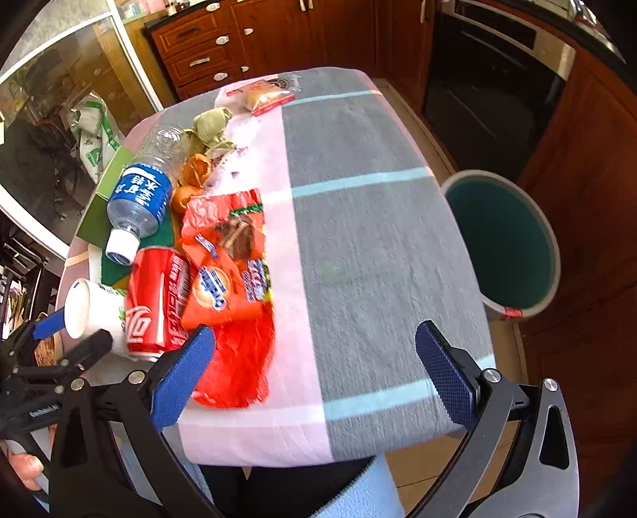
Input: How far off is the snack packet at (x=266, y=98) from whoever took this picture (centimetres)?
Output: 32.9 cm, roughly.
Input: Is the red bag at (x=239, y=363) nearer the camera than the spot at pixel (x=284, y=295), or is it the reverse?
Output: The red bag at (x=239, y=363) is closer.
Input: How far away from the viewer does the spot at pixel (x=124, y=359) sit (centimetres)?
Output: Approximately 18.7 cm.
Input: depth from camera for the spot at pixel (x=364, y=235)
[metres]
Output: The spot at pixel (x=364, y=235) sits about 0.221 m away.
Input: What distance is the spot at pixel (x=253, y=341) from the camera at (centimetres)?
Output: Close to 17.5 cm.
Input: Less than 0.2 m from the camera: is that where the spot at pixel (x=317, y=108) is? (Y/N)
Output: N
